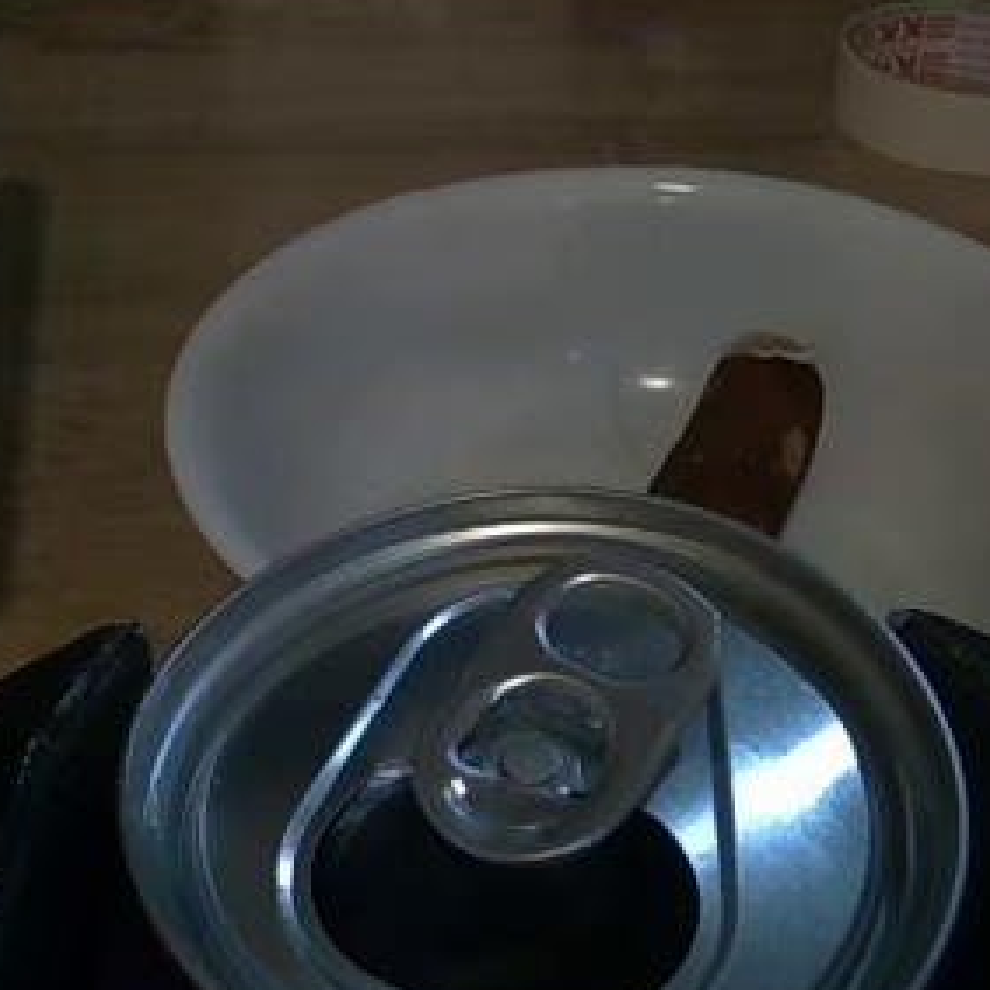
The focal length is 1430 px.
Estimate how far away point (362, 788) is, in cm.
8.4
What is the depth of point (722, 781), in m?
0.083
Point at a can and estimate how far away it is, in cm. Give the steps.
Position in the image: (543, 809)
Edge pixels: (113, 932), (956, 932)
Span in the image = 956 - 113 = 843 px
Actual span ≈ 4.5 cm
Depth = focal length × actual span / span in the image = 1430 × 4.5 / 843 = 7.6 cm
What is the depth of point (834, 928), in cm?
7.5
